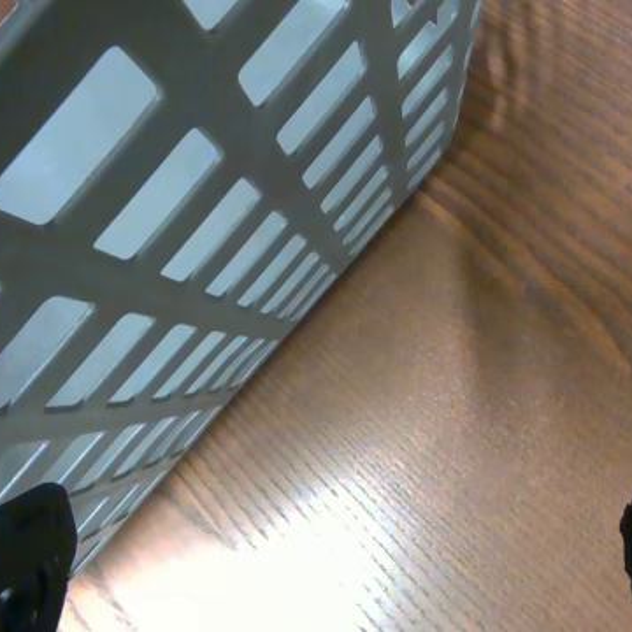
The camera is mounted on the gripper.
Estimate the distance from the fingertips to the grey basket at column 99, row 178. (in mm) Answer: 65
